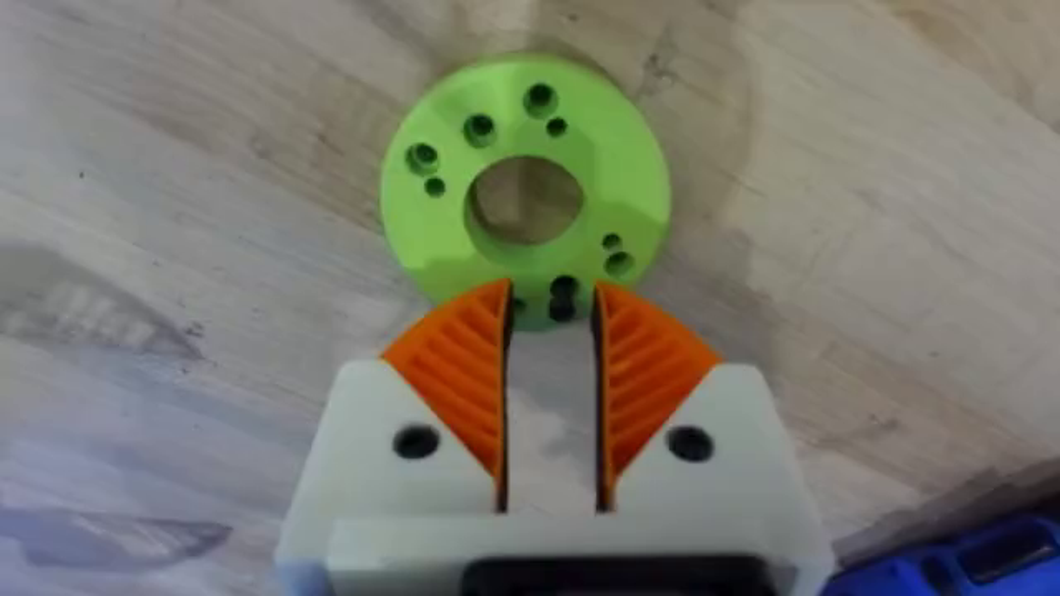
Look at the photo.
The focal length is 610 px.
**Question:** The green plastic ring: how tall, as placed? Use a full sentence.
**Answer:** In this pose, the height of the green plastic ring is 2.2 centimeters.

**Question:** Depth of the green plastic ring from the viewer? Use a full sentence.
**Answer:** The picture puts the green plastic ring at a depth of 17.6 centimeters.

